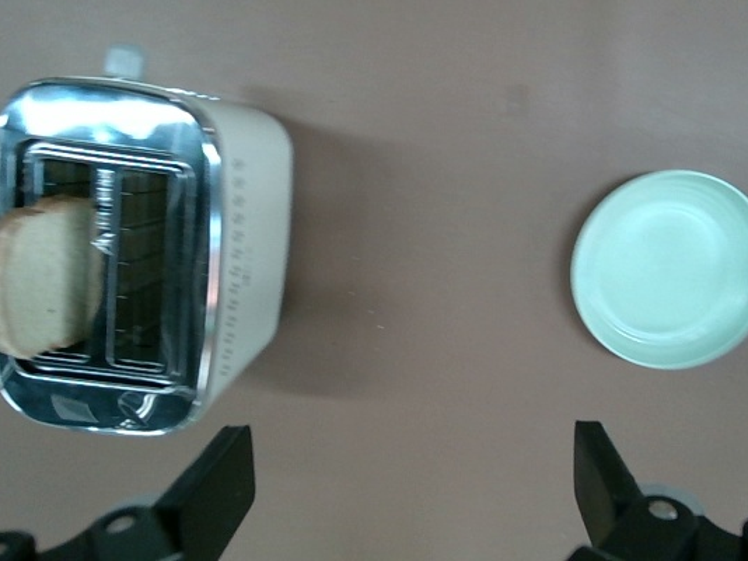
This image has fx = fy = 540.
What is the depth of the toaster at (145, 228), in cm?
37.8
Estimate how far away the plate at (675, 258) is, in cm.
54.5
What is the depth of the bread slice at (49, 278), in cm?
36.0
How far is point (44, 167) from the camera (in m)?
0.358
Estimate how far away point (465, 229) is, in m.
0.547
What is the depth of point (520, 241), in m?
0.549
